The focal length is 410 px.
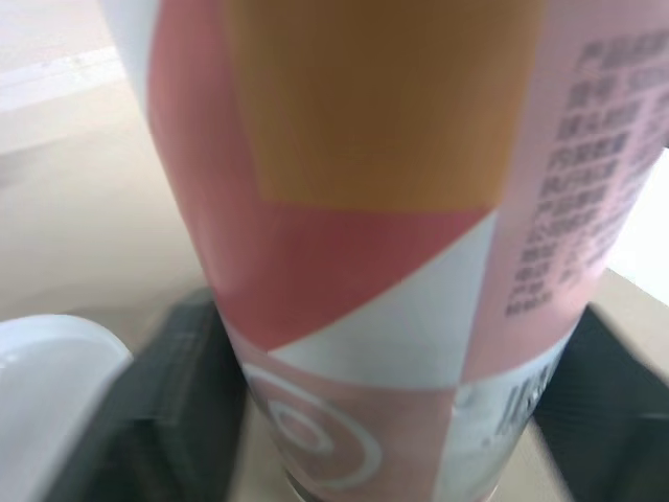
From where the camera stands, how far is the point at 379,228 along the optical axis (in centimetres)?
4.2

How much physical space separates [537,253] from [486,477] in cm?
4.2

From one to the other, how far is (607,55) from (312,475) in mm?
69

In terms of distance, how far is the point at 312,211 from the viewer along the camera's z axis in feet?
0.139

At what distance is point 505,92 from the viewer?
3.5 cm

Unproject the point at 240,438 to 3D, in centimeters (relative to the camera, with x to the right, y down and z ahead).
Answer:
(-1.7, 3.3, 7.2)

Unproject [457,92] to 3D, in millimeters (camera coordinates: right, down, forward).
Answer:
(10, -13, 35)

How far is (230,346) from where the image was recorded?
6.9cm

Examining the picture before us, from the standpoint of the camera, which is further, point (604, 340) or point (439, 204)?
point (604, 340)

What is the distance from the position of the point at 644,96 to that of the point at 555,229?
1.5 centimetres

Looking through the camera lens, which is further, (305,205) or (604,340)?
(604,340)

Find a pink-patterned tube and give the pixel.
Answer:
(366, 261)

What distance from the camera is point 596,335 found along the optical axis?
0.064 m

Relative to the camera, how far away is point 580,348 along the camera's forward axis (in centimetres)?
6.3

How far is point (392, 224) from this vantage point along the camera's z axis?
0.137 feet

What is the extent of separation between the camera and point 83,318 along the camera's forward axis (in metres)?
0.100
